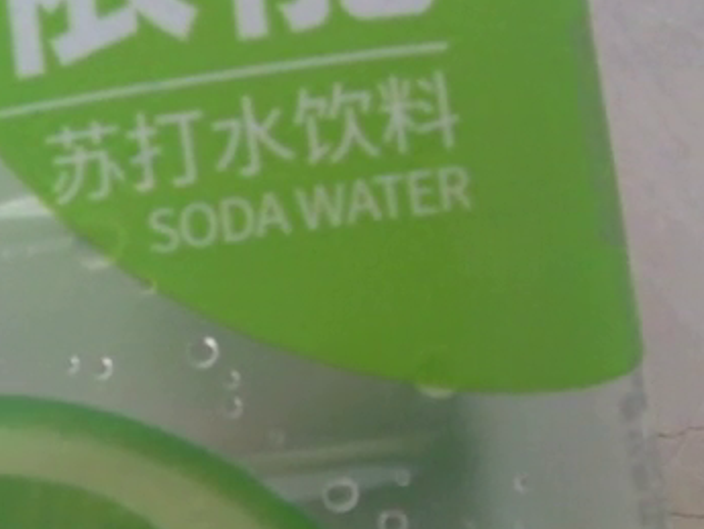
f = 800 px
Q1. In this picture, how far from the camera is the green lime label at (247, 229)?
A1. 0.049m

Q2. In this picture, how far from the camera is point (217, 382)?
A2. 0.049m

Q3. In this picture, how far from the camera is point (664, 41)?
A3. 0.101m

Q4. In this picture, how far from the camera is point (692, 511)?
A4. 0.096m

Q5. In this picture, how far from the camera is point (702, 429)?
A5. 0.097m

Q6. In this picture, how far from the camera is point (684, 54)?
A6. 0.100m

